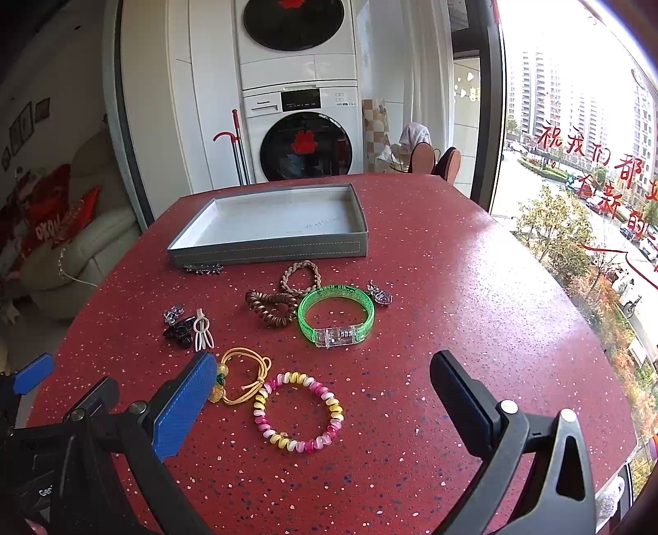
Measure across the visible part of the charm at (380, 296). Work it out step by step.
Real size ~ 3.3 cm
Edge pixels: (366, 287), (391, 303)
Size in the image = sqrt((391 - 366)**2 + (303 - 287)**2) = 30 px
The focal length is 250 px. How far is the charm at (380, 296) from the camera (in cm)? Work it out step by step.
Distance from the camera = focal length * real size / size in the image = 250 * 3.3 / 30 = 27.5 cm
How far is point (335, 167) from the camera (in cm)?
127.7
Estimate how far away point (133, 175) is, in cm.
89.9
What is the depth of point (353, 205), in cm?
45.5
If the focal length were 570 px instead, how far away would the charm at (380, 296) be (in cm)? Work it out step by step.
Distance from the camera = focal length * real size / size in the image = 570 * 3.3 / 30 = 62.7 cm
